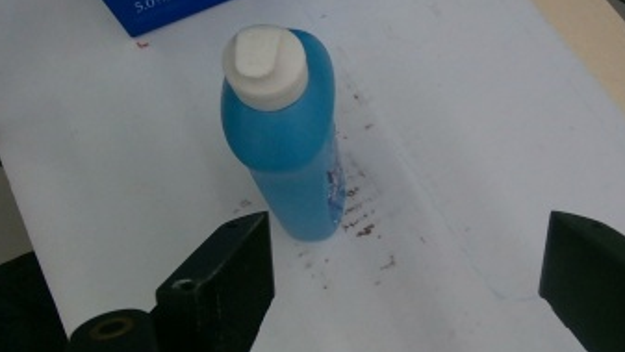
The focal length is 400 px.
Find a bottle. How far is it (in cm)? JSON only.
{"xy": [279, 84], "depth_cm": 15.5}
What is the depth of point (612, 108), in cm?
37.6
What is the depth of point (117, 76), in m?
0.364
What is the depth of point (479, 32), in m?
0.393
